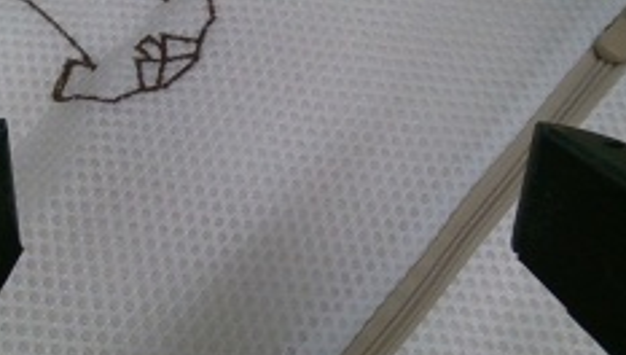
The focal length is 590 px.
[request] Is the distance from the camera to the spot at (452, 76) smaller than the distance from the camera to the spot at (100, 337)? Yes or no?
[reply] No.
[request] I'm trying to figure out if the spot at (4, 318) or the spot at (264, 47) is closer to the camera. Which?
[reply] The spot at (4, 318) is closer to the camera.
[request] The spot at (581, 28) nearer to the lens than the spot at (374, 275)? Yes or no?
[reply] No.
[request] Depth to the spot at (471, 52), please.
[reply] Looks like 19.7 cm.
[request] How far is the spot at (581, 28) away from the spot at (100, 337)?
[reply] approx 18.1 cm
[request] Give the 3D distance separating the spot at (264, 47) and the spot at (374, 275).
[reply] ~7.9 cm
